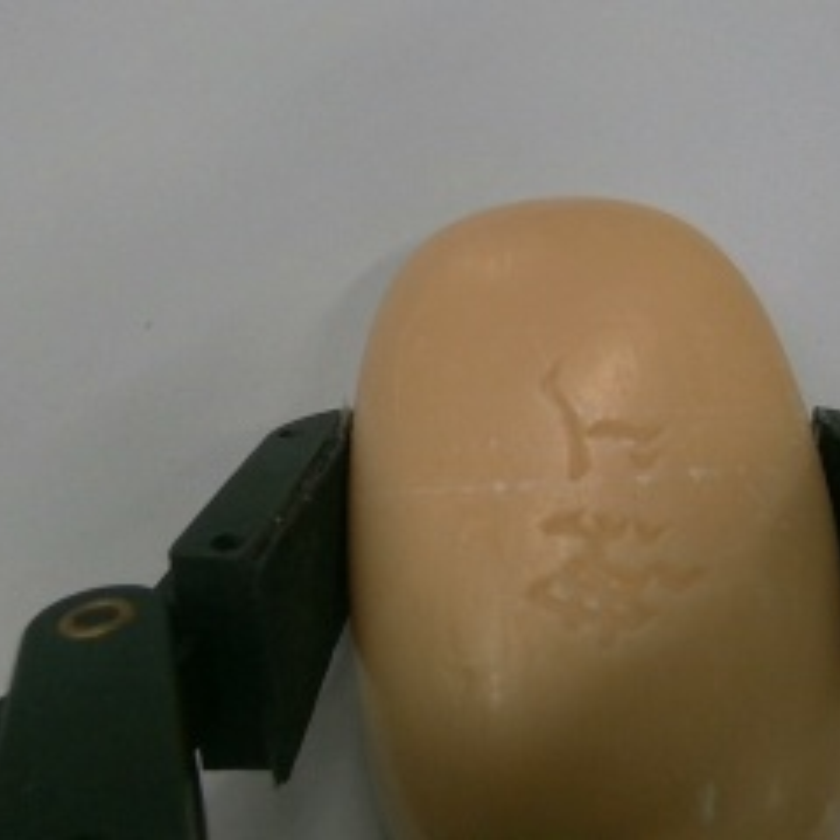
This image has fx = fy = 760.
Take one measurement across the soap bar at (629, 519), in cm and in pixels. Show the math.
Actual span ≈ 5.1 cm
Opposite edges: (351, 519), (831, 519)
Span in pixels = 831 - 351 = 480 px
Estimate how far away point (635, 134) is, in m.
0.129
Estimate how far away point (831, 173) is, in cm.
12.7
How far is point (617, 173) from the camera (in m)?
0.127
